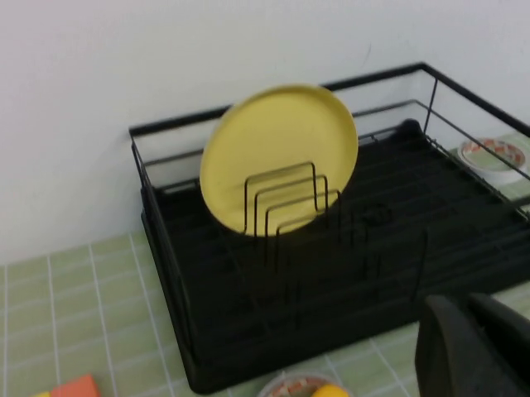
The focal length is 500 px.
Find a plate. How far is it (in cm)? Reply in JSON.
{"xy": [278, 148], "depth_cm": 60.1}
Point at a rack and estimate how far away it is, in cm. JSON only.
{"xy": [191, 331], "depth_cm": 46.4}
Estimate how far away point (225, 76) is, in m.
0.643
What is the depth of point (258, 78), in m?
0.662
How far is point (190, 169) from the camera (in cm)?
71.9
